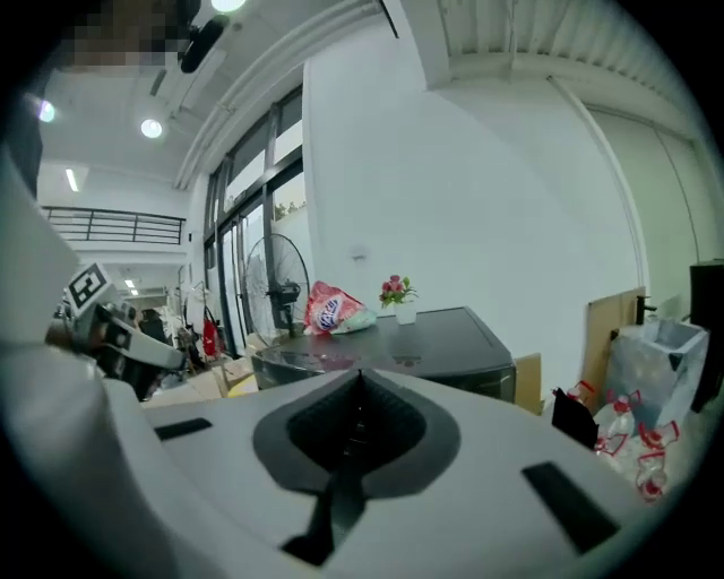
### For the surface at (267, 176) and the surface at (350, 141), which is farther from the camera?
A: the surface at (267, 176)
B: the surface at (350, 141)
A: the surface at (267, 176)

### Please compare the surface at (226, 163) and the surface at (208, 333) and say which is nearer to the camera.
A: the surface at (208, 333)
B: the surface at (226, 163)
A: the surface at (208, 333)

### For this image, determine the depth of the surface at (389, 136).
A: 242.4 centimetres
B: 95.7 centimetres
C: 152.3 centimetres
B: 95.7 centimetres

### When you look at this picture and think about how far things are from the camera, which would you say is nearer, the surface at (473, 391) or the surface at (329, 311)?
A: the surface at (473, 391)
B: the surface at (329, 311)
A: the surface at (473, 391)

